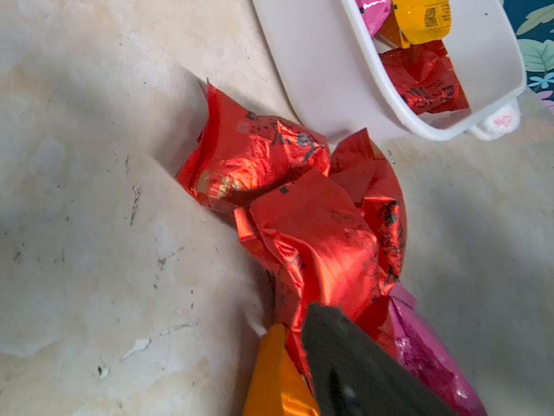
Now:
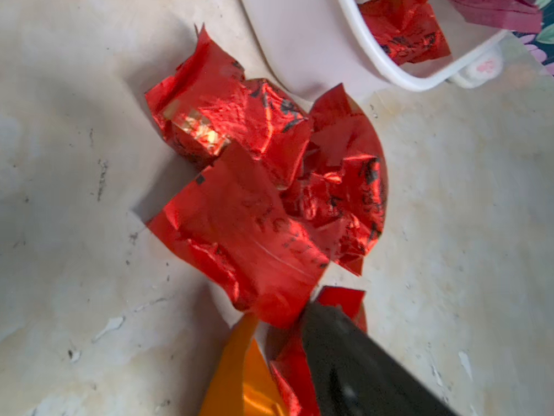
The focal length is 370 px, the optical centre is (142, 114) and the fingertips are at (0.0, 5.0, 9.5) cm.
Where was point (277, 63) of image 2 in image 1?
[300, 106]
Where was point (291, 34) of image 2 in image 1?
[314, 79]
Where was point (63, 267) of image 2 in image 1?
[97, 286]
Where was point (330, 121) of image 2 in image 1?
[352, 162]
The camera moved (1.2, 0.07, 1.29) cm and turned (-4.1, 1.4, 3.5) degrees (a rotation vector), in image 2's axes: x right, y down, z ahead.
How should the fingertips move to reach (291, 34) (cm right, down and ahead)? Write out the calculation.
Match in image 1: (314, 79)
Lens distortion: small
Without the rotation = (314, 79) rotated by (4.1, -1.4, -3.5) degrees = (302, 42)
Parallax in x = 302 - 291 = 11 px
Pixels from centre = 302 - 142 = 160 px
Depth = (focal length * move right - pixels from centre * move ahead) / parallax = (370 * 1.2 - 160 * 1.29) / 11 = (444 - 206.4) / 11 = 237.6 / 11 = 21.6 cm
Right of the camera ≈ 8.7 cm
Down from the camera ≈ -4.4 cm
From the fingertips = (right, down, depth) - fingertips = (8.7, -4.4, 21.6) - (0.0, 5.0, 9.5) = (8.7, -9.4, 12.1) cm
Would closing now pinch that exact spot? no
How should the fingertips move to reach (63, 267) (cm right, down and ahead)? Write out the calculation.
Match in image 1: (97, 286)
Lens distortion: small
Without the rotation = (97, 286) rotated by (4.1, -1.4, -3.5) degrees = (99, 258)
Parallax in x = 99 - 63 = 36 px
Pixels from centre = 99 - 142 = -43 px
Depth = (focal length * move right - pixels from centre * move ahead) / parallax = (370 * 1.2 - (-43) * 1.29) / 36 = (444 - (-55.47)) / 36 = 499.47 / 36 = 13.9 cm
Right of the camera ≈ -3.0 cm
Down from the camera ≈ 5.4 cm
From the fingertips = (right, down, depth) - fingertips = (-3.0, 5.4, 13.9) - (0.0, 5.0, 9.5) = (-3.0, 0.4, 4.4) cm
Would closing now pinch that exact spot? no
